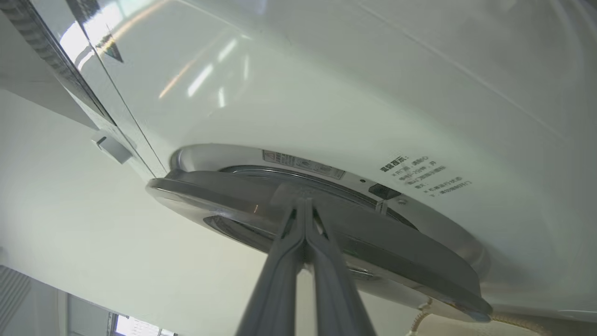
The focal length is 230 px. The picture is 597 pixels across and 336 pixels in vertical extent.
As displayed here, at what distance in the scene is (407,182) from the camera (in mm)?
156

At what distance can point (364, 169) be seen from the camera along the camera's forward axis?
0.16 metres

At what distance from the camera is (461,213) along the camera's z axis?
164 mm
